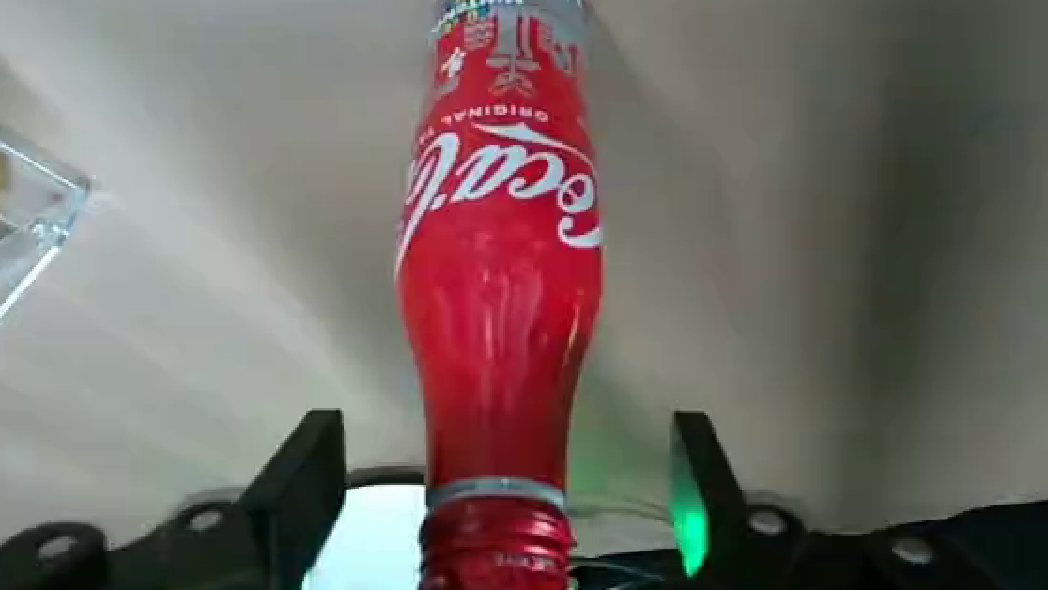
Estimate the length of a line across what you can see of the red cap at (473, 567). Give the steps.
Real size ≈ 2.6 cm
Opposite edges: (421, 567), (566, 567)
Size in pixels = 566 - 421 = 145 px
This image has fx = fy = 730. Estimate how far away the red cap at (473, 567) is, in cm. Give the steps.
Distance from the camera = focal length × real size / size in pixels = 730 × 2.6 / 145 = 13.1 cm
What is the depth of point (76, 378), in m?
0.43
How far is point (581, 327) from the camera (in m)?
0.16
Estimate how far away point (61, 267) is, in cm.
35.4
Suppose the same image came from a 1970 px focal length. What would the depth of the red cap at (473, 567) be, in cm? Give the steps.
Distance from the camera = focal length × real size / size in pixels = 1970 × 2.6 / 145 = 35.3 cm
